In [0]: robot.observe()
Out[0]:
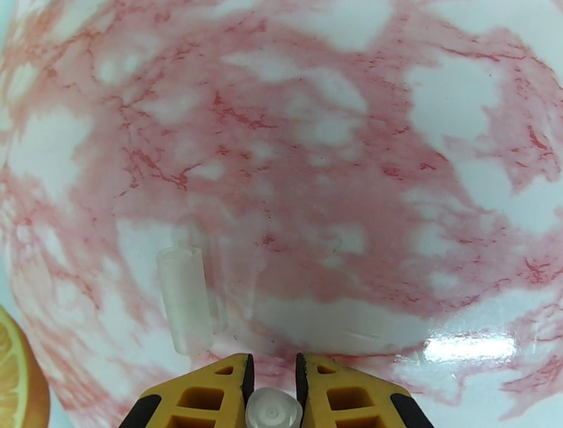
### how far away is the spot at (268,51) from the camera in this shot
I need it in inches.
2.9

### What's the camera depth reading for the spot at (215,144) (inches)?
3.4

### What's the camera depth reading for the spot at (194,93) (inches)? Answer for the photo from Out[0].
3.3

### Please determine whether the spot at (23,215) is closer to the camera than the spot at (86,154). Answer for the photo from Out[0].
nope

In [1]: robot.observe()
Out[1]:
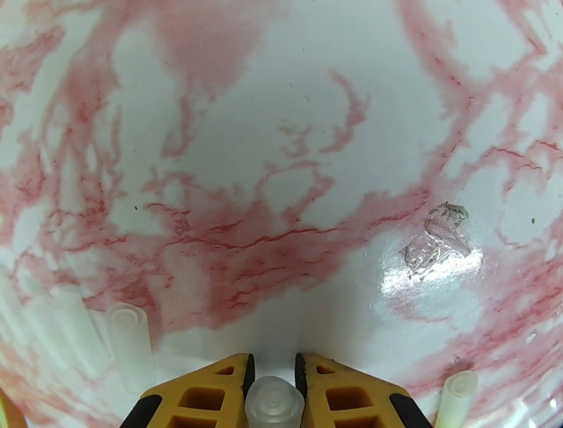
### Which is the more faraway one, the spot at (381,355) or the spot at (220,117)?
spot at (381,355)

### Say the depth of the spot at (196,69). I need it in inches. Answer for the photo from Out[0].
3.2

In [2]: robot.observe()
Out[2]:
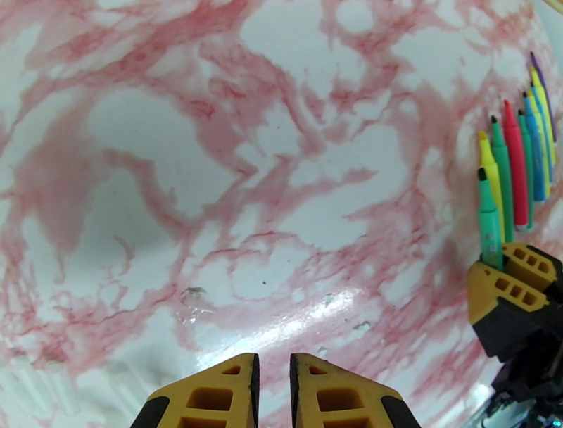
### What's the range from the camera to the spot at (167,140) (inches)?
5.0

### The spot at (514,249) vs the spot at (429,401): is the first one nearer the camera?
yep

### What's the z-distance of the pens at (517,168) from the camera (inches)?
7.7

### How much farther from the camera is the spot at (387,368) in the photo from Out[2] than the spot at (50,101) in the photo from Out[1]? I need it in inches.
4.7

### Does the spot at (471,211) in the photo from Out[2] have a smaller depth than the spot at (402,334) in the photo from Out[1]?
nope

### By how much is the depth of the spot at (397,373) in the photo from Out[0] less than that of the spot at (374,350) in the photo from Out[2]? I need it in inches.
3.8

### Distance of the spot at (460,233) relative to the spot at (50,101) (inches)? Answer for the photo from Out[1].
5.2

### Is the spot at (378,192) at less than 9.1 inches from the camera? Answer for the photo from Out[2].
yep

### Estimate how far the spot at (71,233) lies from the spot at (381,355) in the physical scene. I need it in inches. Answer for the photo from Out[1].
4.5

